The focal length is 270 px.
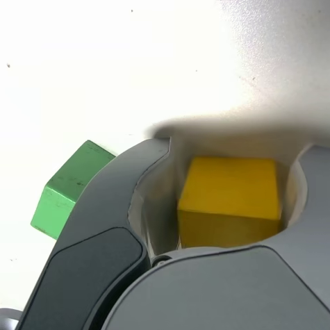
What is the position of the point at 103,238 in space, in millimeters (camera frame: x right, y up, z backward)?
(-16, -20, -73)

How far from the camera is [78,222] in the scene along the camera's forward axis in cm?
8.0

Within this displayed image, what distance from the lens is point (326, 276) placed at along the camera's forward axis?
0.053 metres

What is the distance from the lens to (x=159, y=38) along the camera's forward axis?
0.364 ft

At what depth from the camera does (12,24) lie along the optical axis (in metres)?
0.123

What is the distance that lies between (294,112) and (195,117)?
0.043 m

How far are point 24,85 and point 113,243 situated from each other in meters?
0.110

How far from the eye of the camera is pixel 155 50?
0.374 feet

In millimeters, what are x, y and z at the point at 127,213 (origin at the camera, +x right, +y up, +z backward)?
(-11, -14, -80)

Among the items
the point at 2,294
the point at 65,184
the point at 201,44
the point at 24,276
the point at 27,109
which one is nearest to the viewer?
the point at 201,44

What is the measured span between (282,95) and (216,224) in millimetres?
60

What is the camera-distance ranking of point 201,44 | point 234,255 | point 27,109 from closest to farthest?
point 234,255, point 201,44, point 27,109

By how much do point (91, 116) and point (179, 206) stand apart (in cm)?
6.9

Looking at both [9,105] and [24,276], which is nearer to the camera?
[9,105]

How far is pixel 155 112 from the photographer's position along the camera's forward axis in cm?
13.2

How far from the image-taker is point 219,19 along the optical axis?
0.101 m

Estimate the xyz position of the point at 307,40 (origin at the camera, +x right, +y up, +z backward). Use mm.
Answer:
(53, 46, -98)

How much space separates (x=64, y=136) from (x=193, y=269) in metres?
0.122

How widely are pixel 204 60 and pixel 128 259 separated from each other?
84 millimetres

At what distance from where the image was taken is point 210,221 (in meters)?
0.108

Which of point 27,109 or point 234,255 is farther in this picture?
point 27,109

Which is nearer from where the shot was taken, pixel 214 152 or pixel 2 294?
pixel 214 152

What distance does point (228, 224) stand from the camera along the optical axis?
0.349 feet
